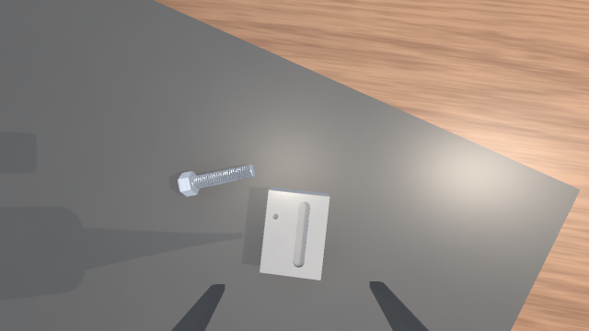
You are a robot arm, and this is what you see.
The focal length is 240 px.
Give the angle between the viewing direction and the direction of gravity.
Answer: 3 deg
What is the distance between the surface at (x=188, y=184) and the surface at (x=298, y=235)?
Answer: 10.4 cm
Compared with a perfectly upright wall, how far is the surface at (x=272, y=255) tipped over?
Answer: 90 deg
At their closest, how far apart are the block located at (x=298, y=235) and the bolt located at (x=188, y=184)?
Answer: 1.7 cm
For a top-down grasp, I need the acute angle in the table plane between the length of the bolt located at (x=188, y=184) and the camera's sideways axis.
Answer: 12 deg
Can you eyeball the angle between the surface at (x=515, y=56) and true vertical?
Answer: 90 deg
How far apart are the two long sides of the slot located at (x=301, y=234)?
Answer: 0.9 cm
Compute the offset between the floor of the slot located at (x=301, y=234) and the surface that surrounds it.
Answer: 0.4 cm
